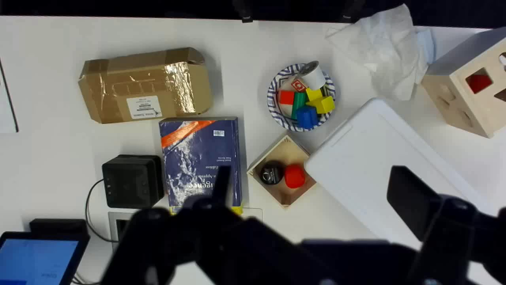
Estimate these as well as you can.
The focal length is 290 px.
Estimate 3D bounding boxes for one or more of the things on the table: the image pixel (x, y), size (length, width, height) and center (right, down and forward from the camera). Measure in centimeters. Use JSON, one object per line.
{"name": "brown cardboard box", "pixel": [175, 83], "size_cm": [29.1, 14.7, 7.3], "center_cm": [-24.7, -13.0, 68.0]}

